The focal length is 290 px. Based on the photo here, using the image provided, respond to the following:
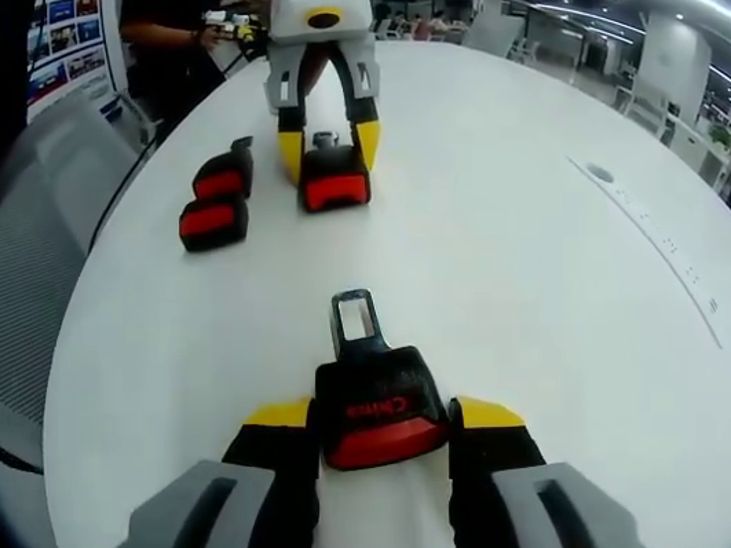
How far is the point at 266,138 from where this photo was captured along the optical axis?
0.330 meters

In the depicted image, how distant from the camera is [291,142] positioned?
0.216 meters

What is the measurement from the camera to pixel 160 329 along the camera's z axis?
0.154m

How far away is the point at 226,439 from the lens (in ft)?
0.373

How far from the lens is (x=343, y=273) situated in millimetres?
180

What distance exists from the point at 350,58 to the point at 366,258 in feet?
0.557

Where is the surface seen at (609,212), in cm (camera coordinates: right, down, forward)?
(25.5, -6.5, 22.1)

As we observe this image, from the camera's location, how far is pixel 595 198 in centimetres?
23.5

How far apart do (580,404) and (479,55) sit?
3.673 ft

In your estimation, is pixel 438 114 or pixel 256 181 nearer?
pixel 256 181

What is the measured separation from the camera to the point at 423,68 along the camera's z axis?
0.563 metres

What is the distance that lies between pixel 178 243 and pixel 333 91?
39.9 centimetres

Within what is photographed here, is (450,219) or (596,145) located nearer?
(450,219)

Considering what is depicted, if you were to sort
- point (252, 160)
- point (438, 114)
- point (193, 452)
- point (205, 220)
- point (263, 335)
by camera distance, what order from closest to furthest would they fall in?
point (193, 452)
point (263, 335)
point (205, 220)
point (252, 160)
point (438, 114)

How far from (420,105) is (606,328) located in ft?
1.237

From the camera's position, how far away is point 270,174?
0.874ft

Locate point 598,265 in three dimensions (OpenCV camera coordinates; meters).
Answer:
(0.186, -0.008, 0.179)

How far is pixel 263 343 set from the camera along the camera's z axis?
150mm

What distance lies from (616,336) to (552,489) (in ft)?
0.512

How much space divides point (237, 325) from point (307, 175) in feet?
0.382

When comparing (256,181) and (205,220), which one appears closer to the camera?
(205,220)

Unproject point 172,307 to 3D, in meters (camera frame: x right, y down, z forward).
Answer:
(-0.131, 0.022, 0.165)

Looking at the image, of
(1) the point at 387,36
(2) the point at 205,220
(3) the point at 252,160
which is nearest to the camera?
(2) the point at 205,220
